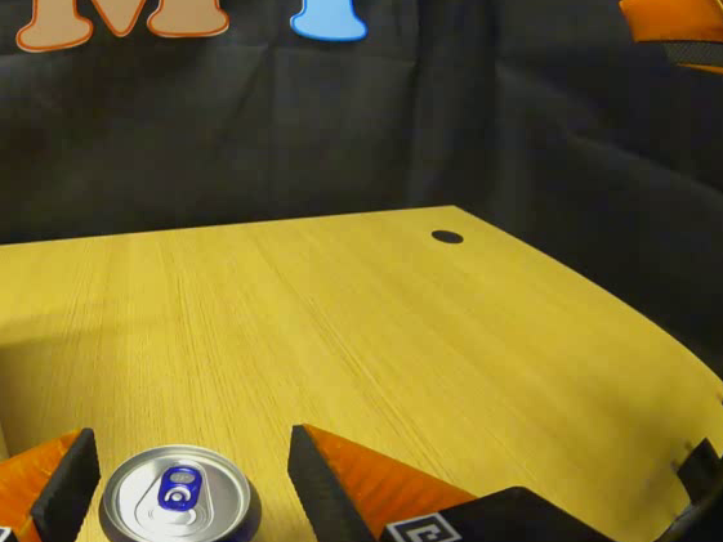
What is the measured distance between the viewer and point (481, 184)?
77.5 cm

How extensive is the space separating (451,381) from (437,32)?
2.083 feet

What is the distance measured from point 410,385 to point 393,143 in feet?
1.746

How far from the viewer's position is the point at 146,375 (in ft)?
0.968

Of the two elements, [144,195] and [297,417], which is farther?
[144,195]

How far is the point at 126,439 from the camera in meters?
0.229

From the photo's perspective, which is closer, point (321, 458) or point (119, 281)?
point (321, 458)

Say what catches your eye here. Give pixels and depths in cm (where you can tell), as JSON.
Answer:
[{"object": "yellow wood-grain worktop", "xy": [351, 332], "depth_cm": 40.8}, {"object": "silver pop can", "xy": [179, 518]}]

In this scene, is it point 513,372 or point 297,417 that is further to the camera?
point 513,372

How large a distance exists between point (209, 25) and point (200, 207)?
0.351 m

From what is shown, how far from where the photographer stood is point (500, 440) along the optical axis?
295 millimetres

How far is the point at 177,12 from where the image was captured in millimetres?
440

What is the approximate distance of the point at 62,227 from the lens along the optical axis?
0.509 metres

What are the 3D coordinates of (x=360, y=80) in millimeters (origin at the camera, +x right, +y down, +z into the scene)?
(24, -369, 647)

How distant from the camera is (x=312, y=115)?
2.156 feet

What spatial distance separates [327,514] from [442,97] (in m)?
0.738

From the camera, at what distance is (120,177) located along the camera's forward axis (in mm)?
528

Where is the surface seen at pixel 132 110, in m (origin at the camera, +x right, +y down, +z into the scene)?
(-0.319, -0.275, 0.483)
